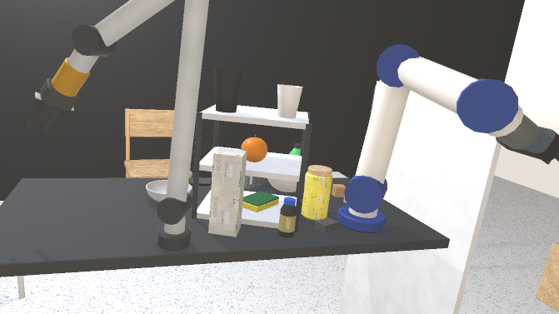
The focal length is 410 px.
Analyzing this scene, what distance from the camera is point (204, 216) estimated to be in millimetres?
1107

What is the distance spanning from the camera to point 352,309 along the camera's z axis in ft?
5.786

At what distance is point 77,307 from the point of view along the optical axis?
197.4cm

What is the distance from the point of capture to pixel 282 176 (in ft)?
3.508

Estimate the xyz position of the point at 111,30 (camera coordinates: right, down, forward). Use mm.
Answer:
(-345, -259, 823)

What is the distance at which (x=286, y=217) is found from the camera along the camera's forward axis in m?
1.037

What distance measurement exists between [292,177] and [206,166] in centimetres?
23.2

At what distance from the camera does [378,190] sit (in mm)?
1112

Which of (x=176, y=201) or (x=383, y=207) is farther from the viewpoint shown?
(x=383, y=207)

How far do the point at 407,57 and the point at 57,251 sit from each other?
93.2 centimetres

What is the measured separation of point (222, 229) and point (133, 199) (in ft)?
1.141

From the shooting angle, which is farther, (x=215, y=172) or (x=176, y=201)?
(x=215, y=172)

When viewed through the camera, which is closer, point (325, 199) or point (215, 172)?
point (215, 172)

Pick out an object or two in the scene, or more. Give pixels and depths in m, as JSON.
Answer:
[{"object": "jar", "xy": [316, 192], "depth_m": 1.164}, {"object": "box", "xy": [227, 191], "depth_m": 0.994}, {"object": "cup", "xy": [288, 100], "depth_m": 1.077}, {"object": "bottle", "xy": [287, 218], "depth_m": 1.038}]

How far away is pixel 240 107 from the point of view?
123.6 centimetres

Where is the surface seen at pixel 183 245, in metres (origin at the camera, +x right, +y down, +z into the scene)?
(-0.220, 0.204, 0.916)

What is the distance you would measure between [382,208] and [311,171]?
0.341m

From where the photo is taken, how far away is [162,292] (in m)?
2.191
